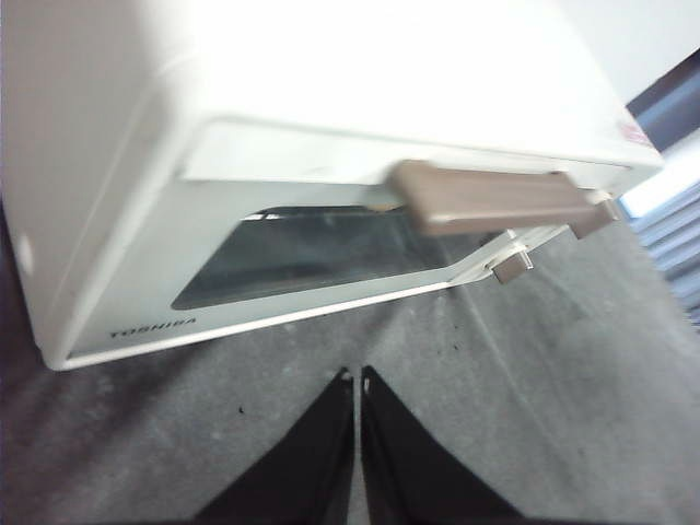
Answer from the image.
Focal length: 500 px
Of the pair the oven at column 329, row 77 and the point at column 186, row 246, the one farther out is the point at column 186, row 246.
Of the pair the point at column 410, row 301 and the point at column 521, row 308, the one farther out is the point at column 521, row 308.
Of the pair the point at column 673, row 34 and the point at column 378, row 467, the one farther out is the point at column 673, row 34.
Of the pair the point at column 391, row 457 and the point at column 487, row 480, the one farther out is the point at column 487, row 480.
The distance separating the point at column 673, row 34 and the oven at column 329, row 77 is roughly 1042 millimeters.
